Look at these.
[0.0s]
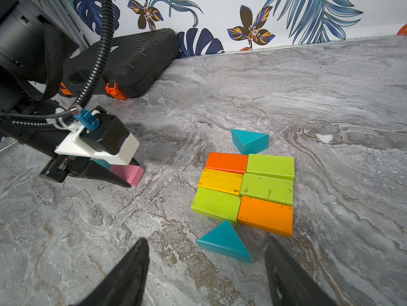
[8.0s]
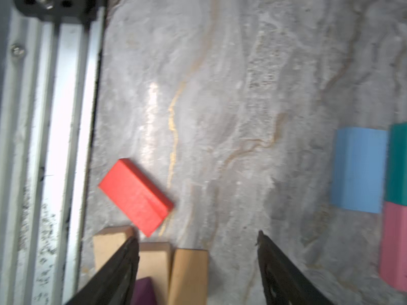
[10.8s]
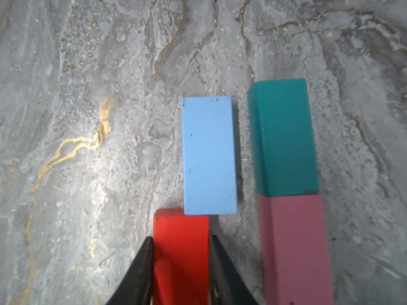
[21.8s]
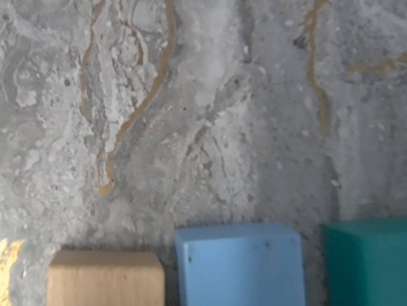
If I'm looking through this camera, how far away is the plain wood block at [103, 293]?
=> roughly 76 millimetres
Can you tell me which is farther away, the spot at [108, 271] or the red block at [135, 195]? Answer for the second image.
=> the red block at [135, 195]
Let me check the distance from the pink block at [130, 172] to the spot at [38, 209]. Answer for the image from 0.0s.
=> roughly 177 millimetres
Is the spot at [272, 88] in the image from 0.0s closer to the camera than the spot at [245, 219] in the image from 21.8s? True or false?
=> false
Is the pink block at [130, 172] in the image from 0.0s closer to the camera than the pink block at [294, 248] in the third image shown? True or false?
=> false
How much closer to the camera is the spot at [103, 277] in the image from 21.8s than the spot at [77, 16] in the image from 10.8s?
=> 20 millimetres
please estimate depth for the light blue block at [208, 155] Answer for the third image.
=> roughly 90 millimetres
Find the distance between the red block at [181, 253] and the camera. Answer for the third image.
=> roughly 85 millimetres
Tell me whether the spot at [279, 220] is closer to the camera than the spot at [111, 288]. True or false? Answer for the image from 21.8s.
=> false
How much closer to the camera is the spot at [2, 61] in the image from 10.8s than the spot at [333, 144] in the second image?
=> 61 millimetres
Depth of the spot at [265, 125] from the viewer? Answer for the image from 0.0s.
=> roughly 299 millimetres
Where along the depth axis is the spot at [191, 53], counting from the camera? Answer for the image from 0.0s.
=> roughly 622 millimetres
